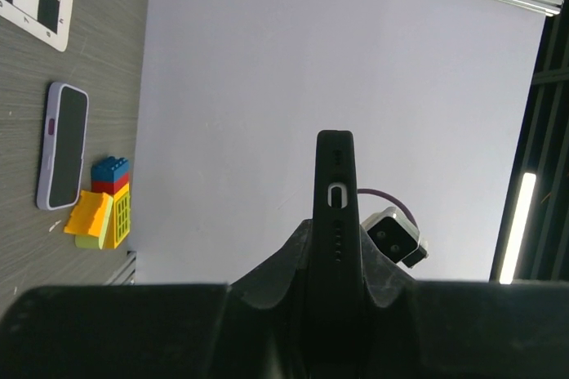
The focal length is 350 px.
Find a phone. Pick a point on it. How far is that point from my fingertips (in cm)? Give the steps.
Where the fingertips would meet: pixel (327, 227), depth ≈ 14.9 cm
Phone: pixel (67, 99), depth ≈ 42.0 cm
Forward = object depth - fingertip depth = 42.0 - 14.9 = 27.1 cm
Right of the fingertips ≈ -32.0 cm
Down from the fingertips ≈ -12.0 cm
Straight-line distance = √(forward² + right² + down²) = √(27.1² + (-32.0)² + (-12.0)²) = 43.6 cm
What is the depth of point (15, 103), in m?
0.35
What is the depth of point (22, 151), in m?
0.37
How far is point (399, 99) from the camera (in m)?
0.86
